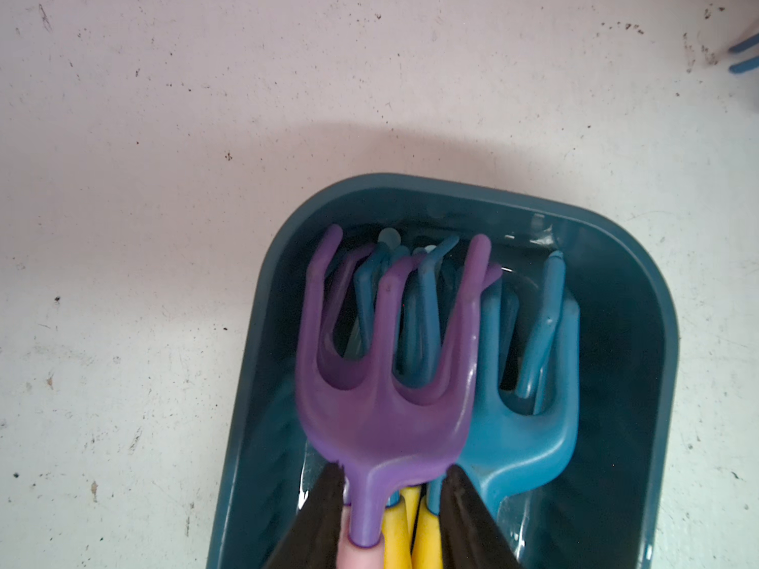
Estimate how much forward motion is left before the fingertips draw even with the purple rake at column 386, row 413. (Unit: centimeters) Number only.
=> 3.5
